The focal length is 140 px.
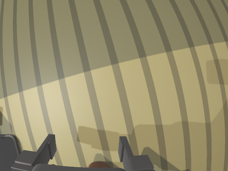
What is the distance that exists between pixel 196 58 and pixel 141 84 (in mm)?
83

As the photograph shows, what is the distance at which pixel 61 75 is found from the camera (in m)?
0.172

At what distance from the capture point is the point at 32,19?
180mm

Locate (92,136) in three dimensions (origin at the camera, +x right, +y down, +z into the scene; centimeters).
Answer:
(-2.6, 6.2, 16.6)

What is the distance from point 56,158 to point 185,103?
183 mm

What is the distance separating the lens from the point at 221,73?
160 millimetres

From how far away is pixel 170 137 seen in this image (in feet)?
0.525

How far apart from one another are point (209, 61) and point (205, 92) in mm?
40

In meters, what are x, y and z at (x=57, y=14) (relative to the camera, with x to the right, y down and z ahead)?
(-0.077, -0.102, 0.177)

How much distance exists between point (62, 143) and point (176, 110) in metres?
0.149

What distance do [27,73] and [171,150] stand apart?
0.218 m

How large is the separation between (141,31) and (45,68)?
0.133 metres

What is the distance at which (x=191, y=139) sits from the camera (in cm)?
15.8

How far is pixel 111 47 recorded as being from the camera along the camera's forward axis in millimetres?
170

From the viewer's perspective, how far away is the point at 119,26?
171 mm

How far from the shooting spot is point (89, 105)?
0.168 metres

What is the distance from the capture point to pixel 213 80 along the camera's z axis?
0.160 meters

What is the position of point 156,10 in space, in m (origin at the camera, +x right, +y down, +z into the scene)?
(0.058, -0.100, 0.169)
